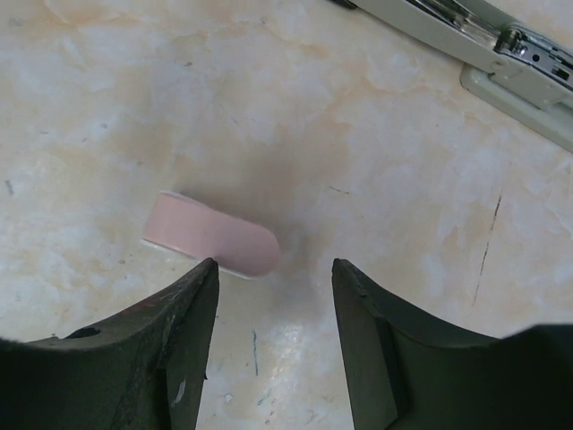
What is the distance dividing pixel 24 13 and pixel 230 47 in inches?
4.06

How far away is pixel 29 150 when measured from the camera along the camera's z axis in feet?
0.58

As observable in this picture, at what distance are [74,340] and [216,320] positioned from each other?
12.8 centimetres

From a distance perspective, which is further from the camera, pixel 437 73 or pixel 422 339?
pixel 437 73

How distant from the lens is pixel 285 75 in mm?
190

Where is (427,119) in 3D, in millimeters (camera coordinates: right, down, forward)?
(81, -56, 200)

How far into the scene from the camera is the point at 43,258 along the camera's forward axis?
6.99 inches

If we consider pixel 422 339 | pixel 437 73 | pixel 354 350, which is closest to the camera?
pixel 422 339

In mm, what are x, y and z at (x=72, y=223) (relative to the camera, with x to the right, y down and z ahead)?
(-110, 3, 179)

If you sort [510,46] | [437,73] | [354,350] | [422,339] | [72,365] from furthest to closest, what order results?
[437,73], [510,46], [354,350], [422,339], [72,365]

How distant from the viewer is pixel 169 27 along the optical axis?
183 mm

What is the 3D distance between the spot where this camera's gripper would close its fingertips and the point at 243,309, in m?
0.05

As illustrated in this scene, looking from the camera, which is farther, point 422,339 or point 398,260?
point 398,260

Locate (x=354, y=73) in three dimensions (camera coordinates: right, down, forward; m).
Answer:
(0.038, -0.080, 0.194)

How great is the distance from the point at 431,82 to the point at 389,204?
0.07 m

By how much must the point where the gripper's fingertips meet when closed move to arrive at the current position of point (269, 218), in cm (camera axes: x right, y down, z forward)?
(-0.5, -2.0, 4.1)

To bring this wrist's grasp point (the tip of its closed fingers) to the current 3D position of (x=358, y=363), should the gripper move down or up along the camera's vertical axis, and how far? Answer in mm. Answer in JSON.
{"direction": "down", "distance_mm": 23}

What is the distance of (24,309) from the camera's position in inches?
6.96

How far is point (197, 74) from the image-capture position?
185 millimetres

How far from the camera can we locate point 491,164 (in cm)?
20.5

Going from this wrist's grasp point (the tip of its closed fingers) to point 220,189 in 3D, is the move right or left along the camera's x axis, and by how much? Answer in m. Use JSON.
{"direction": "left", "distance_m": 0.031}

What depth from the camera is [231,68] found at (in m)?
0.19

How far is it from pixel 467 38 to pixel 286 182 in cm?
11.7

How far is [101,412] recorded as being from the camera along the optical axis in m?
0.06

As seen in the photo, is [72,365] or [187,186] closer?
[72,365]

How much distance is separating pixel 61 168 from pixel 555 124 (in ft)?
0.91

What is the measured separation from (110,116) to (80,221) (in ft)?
0.18
